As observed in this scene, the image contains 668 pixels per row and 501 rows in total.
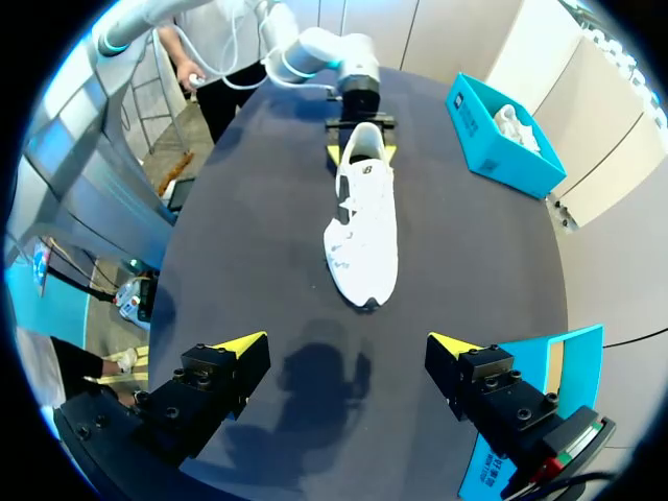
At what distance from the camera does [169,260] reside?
0.325 meters

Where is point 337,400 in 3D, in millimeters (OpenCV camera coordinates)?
(-16, 216, 282)

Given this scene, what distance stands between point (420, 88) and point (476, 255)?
661mm

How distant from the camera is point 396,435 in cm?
26.4

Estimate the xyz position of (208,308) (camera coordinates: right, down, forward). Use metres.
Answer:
(-0.234, 0.086, 0.308)

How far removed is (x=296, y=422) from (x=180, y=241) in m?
0.388

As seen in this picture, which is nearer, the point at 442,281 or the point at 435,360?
the point at 435,360

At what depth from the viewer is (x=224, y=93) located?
0.615 metres

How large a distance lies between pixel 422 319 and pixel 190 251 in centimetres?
43.2

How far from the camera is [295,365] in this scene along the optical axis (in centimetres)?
29.4

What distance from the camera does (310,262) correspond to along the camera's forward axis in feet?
1.153

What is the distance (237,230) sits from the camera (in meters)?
0.359

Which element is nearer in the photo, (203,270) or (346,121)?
(203,270)

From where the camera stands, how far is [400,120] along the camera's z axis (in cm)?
50.4

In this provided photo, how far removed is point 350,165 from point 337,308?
220mm

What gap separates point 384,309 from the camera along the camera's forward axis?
1.102 ft

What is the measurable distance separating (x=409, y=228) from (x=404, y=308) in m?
0.146

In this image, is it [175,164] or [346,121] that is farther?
[175,164]

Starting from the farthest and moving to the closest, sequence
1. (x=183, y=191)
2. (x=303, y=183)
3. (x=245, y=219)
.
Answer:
(x=183, y=191), (x=303, y=183), (x=245, y=219)

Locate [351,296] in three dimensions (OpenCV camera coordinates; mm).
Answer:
(4, 53, 289)

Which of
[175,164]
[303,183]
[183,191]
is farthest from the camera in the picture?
[175,164]

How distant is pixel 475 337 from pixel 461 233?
20.4cm

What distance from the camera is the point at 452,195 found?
428mm
